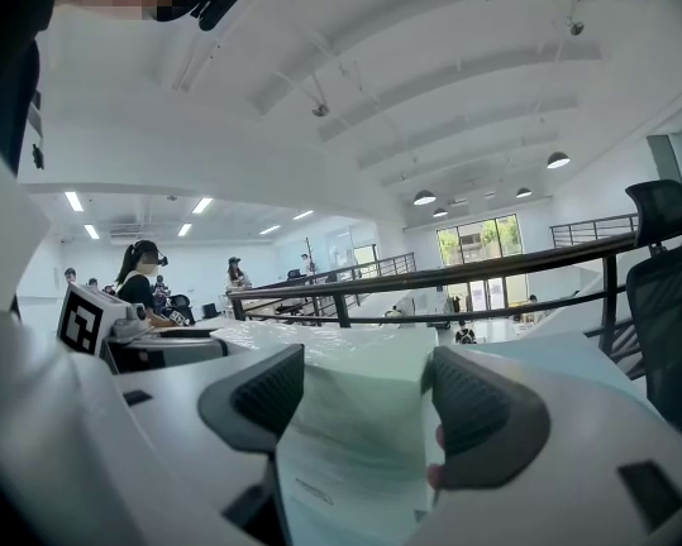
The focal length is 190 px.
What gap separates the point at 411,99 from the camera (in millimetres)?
2257

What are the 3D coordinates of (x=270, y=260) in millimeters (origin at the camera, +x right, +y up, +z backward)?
(-2531, 403, -6671)

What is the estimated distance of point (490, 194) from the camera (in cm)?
482.5

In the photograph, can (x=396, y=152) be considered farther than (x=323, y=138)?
Yes

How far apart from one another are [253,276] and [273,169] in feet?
15.055

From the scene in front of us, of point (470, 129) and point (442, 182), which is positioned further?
point (442, 182)

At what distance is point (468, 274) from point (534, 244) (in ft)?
23.857

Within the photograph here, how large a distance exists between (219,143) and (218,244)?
496.9 centimetres

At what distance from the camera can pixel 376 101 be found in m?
2.487

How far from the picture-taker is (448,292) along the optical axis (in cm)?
730.3

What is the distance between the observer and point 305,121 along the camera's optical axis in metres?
2.820

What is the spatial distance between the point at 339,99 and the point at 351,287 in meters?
3.187

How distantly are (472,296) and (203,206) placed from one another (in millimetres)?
9407

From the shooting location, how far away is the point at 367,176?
494.0 centimetres

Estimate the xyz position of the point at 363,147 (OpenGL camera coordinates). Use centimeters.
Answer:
(47.7, 292.2, -384.6)

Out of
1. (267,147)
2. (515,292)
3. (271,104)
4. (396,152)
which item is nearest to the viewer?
(271,104)

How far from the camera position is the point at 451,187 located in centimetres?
542.2

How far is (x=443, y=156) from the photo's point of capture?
4163 mm

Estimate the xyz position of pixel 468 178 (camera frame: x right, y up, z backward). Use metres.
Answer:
(4.147, 3.054, -4.931)

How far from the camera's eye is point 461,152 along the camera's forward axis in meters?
3.927

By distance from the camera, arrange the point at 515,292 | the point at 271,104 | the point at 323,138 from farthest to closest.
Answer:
1. the point at 515,292
2. the point at 323,138
3. the point at 271,104

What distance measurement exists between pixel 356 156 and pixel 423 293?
6.155 metres

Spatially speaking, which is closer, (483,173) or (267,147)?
(267,147)
